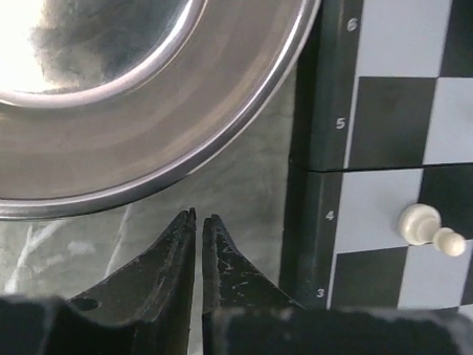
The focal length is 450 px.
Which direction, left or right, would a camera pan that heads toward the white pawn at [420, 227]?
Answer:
right
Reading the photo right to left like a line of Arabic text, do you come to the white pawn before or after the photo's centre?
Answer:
before
